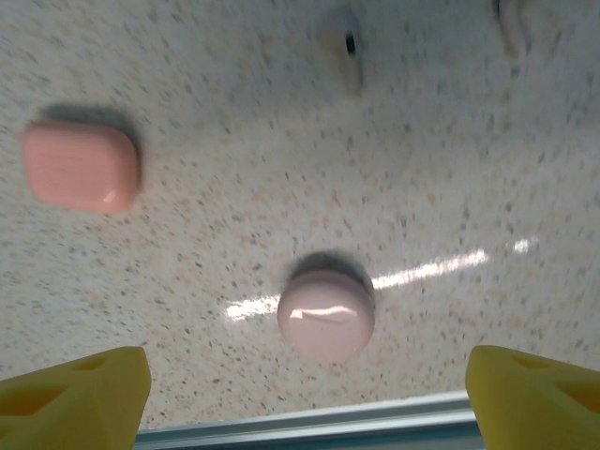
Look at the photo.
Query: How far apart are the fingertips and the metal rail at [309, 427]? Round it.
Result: roughly 16 centimetres
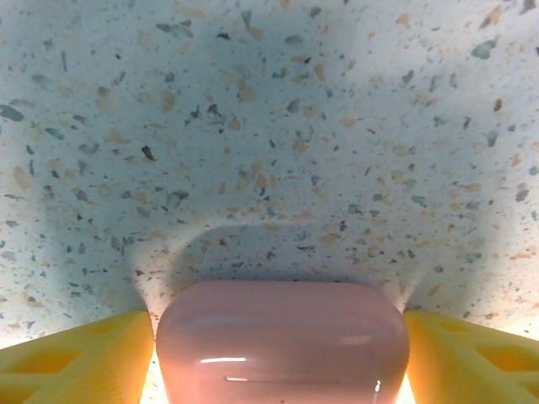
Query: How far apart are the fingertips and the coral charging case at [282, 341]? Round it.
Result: roughly 2 centimetres
